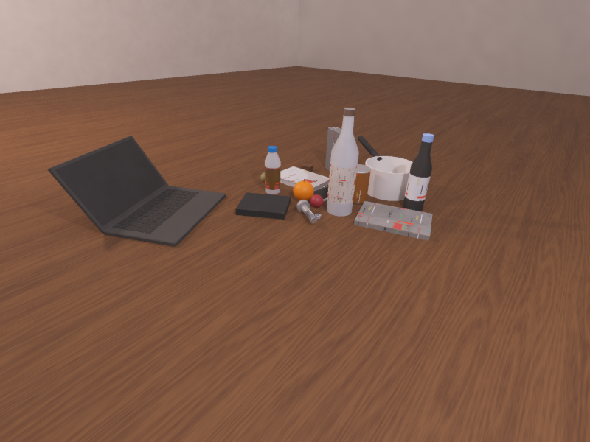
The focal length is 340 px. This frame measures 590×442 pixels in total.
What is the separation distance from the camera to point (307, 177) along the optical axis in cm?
123.2

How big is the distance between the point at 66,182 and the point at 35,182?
1.476ft

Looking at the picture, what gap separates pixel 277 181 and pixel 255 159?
0.35 metres

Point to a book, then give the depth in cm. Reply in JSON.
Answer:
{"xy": [394, 220], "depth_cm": 97.4}

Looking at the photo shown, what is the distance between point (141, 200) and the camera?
1028 mm

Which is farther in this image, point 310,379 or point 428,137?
point 428,137

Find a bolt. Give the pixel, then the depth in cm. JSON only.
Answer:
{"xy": [305, 209], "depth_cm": 99.0}

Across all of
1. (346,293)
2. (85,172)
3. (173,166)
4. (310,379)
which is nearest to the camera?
(310,379)

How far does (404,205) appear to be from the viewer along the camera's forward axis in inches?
41.92

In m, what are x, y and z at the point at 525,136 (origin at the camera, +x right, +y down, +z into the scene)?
(1.266, -0.464, 1.892)

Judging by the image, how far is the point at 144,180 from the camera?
106.3 centimetres

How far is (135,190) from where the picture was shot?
1020mm

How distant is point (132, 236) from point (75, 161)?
24.9cm

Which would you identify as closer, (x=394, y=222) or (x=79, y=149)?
(x=394, y=222)

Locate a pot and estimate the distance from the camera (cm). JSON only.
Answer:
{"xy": [383, 180], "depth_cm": 109.4}

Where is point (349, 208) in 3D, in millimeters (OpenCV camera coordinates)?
(160, -36, 1016)

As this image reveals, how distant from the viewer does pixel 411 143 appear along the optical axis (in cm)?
171.3

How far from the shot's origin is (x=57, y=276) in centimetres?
73.9

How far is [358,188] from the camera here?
3.477 feet

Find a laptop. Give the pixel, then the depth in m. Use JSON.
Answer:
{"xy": [133, 195], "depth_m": 1.006}

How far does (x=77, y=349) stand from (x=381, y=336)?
523mm
